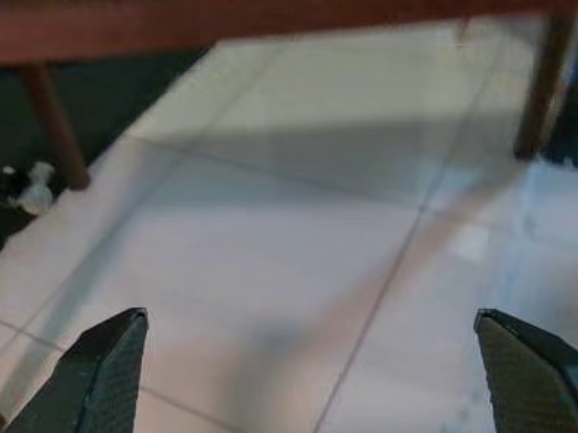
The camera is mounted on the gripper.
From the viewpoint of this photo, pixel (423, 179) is 1147 mm away.
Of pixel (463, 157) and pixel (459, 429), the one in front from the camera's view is pixel (459, 429).
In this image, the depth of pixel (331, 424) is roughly 815 mm.
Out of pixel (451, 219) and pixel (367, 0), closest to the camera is pixel (367, 0).
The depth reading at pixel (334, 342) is 907 mm.
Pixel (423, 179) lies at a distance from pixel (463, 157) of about 99 mm.
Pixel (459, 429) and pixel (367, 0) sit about 620 mm from each other.
